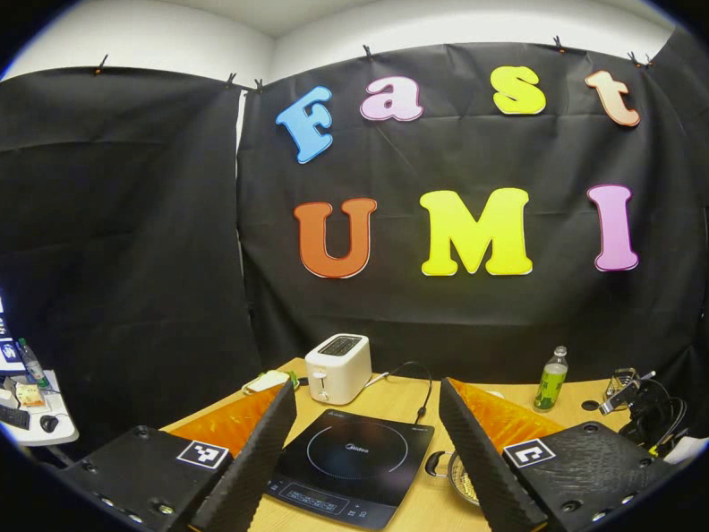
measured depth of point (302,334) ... 1.030 m
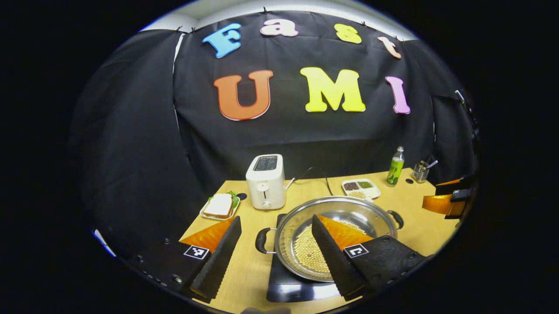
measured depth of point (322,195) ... 0.546 m
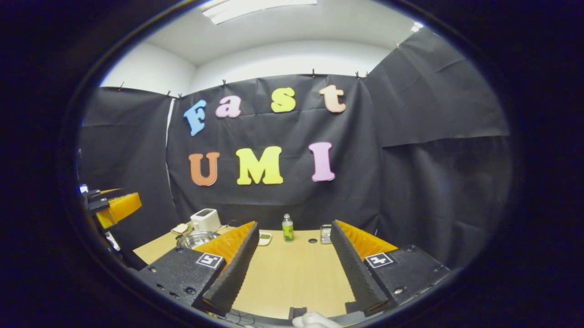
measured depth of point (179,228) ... 0.702 m
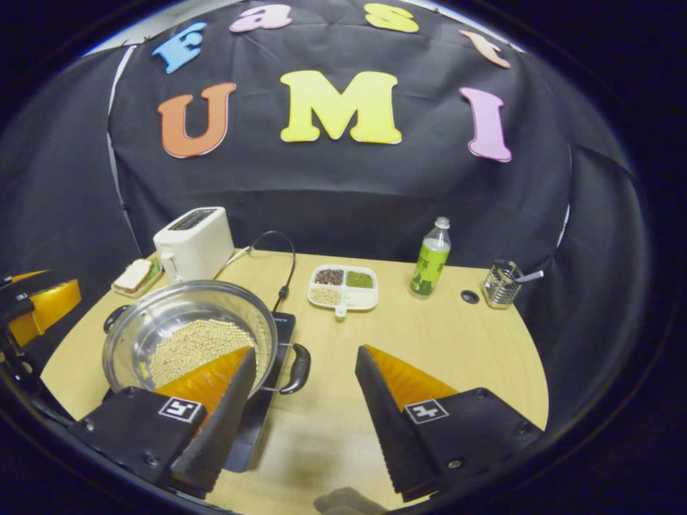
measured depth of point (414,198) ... 0.681 m
